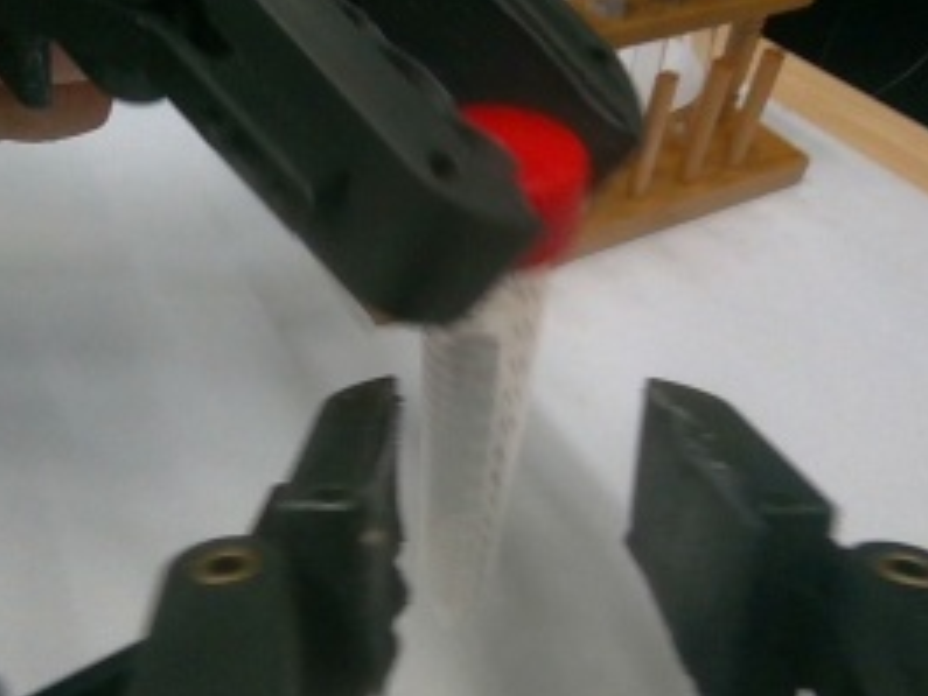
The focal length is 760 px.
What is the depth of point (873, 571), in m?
0.067
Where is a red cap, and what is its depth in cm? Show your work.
Pixel: (534, 138)
Edge pixels: (516, 110), (567, 244)
Size in pixels = sqrt((567 - 516)^2 + (244 - 110)^2) = 143 px
Actual size: about 1.8 cm
Distance from the camera = focal length * actual size / size in pixels = 760 * 1.8 / 143 = 9.6 cm
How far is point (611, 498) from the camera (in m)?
0.260
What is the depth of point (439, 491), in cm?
12.7
